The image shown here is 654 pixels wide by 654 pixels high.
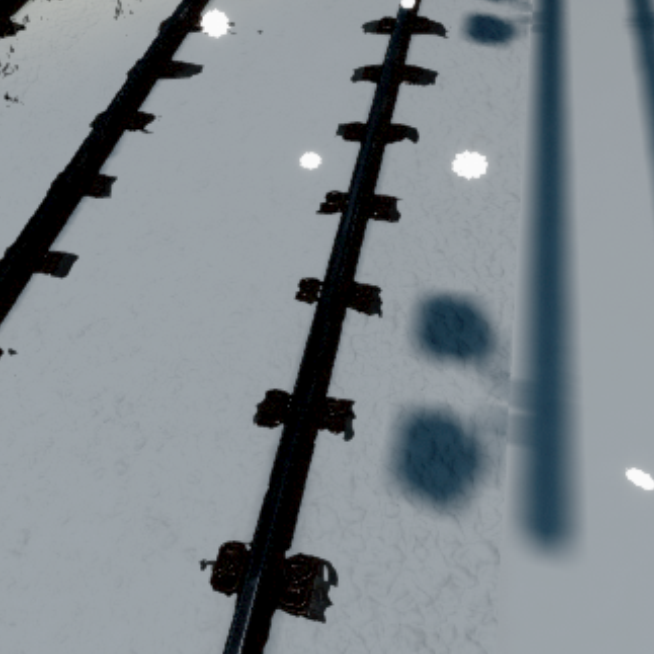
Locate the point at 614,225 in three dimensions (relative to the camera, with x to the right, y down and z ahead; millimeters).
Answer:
(1825, -660, 4322)

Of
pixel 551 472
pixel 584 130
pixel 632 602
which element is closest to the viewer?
pixel 632 602

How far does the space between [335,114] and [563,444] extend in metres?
2.95

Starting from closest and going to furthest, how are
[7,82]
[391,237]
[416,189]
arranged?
1. [391,237]
2. [416,189]
3. [7,82]

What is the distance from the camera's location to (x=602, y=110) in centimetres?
507

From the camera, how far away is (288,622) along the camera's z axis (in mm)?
2757

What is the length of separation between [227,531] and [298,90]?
3.67 metres

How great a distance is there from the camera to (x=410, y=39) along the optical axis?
18.1ft

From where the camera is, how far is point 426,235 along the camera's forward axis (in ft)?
13.7

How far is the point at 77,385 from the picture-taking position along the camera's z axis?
3.58 m

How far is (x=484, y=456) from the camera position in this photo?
3310 millimetres

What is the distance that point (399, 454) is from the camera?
3.27 meters

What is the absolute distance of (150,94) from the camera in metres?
5.36

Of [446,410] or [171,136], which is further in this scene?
[171,136]

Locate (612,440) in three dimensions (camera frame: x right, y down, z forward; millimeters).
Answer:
(1406, 557, 3404)

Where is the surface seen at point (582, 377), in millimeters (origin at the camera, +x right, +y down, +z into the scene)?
(1345, 262, 3617)

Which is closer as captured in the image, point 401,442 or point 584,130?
point 401,442

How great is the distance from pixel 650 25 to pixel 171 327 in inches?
196

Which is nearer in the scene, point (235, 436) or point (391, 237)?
point (235, 436)

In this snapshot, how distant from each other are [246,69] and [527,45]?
242 cm

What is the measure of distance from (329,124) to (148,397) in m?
2.59

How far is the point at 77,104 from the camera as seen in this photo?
5.37m

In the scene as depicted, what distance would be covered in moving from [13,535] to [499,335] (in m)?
2.76
